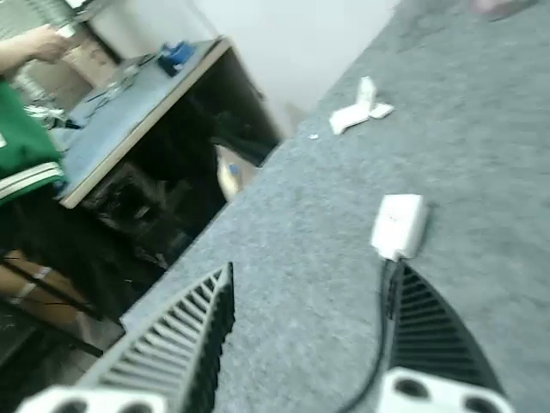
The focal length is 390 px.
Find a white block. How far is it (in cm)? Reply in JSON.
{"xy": [400, 226], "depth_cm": 28.7}
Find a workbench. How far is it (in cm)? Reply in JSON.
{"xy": [129, 129], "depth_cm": 115.4}
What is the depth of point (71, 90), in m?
1.863
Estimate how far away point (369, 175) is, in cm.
35.6
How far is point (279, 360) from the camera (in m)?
0.299
